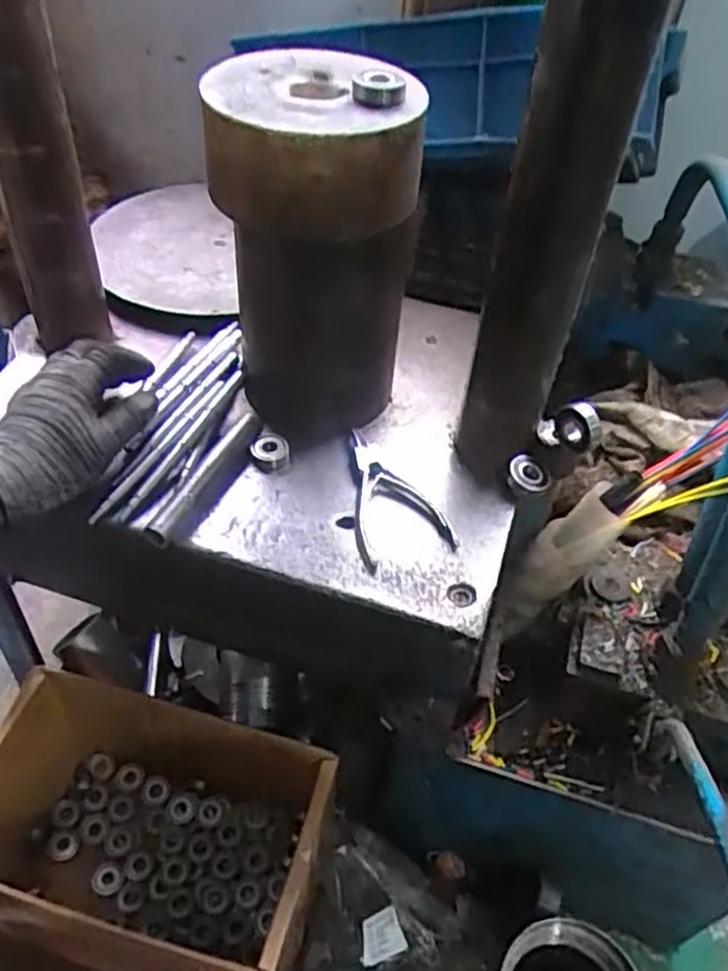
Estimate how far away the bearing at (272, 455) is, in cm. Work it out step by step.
Endpoints: (250, 452), (290, 452)
Actual size ≈ 3.2 cm
Apparent size = 290 − 250 = 40 px
Focal length ≈ 750 px
Depth = focal length × actual size / apparent size = 750 × 3.2 / 40 = 60.0 cm
